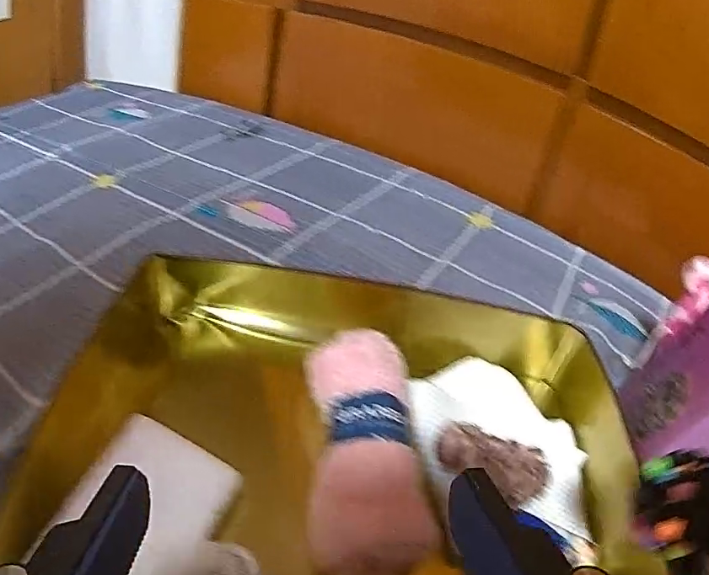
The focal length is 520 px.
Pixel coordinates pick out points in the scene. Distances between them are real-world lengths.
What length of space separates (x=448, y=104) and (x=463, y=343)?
0.358 meters

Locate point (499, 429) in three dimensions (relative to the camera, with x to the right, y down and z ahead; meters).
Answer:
(0.083, 0.079, 0.278)

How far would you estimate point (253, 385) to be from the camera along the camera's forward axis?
289 millimetres

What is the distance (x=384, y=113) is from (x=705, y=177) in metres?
0.389

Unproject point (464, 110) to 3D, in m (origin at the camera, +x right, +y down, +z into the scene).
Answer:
(0.130, -0.206, 0.571)

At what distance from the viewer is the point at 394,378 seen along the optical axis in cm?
25.0

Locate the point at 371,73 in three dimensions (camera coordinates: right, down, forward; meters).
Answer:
(0.026, -0.268, 0.610)

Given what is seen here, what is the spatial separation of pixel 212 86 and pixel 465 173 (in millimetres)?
421

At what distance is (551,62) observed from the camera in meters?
0.493

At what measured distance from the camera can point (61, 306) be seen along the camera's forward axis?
312 mm

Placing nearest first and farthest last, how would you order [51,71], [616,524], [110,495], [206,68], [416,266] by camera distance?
[110,495] < [616,524] < [416,266] < [206,68] < [51,71]

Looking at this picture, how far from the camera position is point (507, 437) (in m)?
0.274

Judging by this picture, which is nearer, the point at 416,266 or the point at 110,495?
the point at 110,495

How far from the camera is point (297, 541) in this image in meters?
0.217

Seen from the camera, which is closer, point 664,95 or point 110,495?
point 110,495

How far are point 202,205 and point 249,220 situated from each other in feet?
0.162

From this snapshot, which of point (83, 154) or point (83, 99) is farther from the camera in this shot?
point (83, 99)

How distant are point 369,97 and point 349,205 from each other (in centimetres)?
20.9

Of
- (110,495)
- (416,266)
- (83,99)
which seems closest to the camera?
(110,495)

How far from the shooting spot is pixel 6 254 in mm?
346

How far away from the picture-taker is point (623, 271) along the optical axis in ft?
1.639

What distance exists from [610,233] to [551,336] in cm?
29.2

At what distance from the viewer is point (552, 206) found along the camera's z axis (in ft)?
1.847
